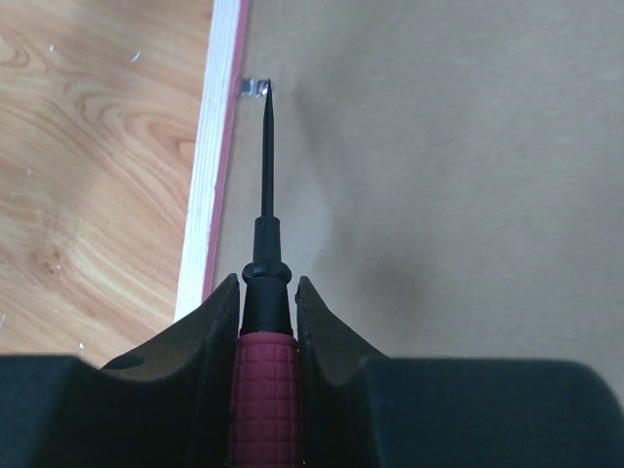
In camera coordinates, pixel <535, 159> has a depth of 7 inches.
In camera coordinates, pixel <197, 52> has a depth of 9 inches.
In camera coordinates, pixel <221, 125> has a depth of 8 inches.
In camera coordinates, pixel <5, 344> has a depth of 10 inches.
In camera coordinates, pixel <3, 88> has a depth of 10 inches.
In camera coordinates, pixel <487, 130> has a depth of 7 inches.
